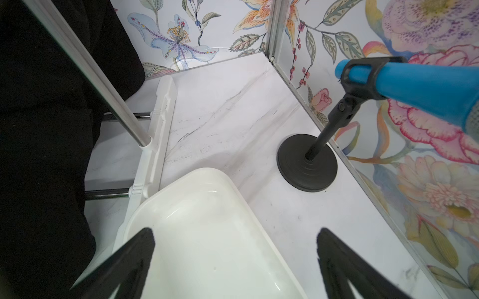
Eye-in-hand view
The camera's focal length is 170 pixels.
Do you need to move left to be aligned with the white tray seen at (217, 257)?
Yep
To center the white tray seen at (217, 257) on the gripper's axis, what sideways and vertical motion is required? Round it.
Left by 3 cm, down by 17 cm
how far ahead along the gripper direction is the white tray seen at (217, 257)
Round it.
~10 cm
